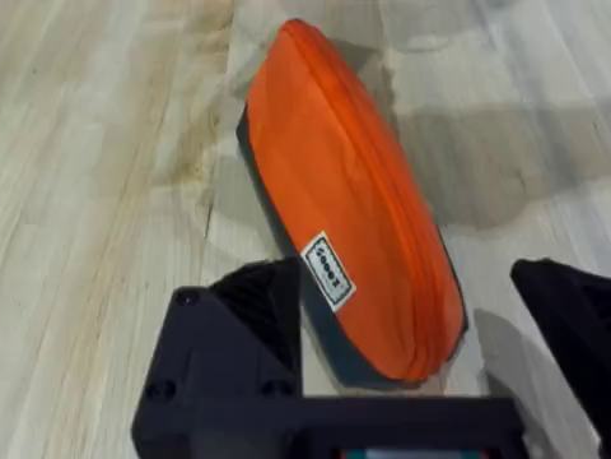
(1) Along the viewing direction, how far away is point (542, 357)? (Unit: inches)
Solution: 9.7 inches
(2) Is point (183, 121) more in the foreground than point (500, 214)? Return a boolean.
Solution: false
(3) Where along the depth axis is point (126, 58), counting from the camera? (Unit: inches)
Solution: 16.5 inches
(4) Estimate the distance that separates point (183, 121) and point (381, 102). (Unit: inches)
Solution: 6.1 inches
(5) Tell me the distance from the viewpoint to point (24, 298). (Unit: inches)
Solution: 11.4 inches
